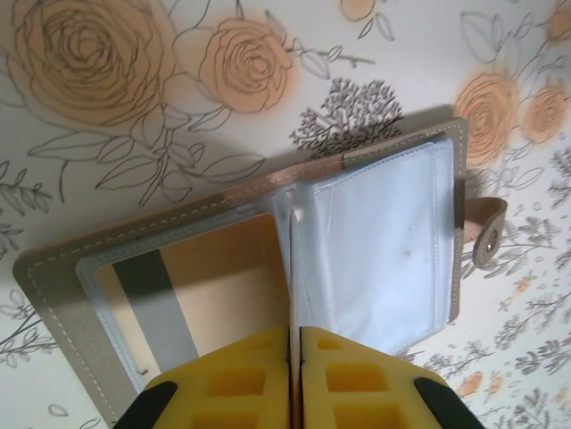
If I put my fingers on the right side of the cream card at 219,281, from the camera's view, are they between the cream card at 219,281 and the light blue card at 384,255? -> Yes
If this photo were flipped left-to-right, would the cream card at 219,281 be to the right or left of the light blue card at 384,255? -> Right
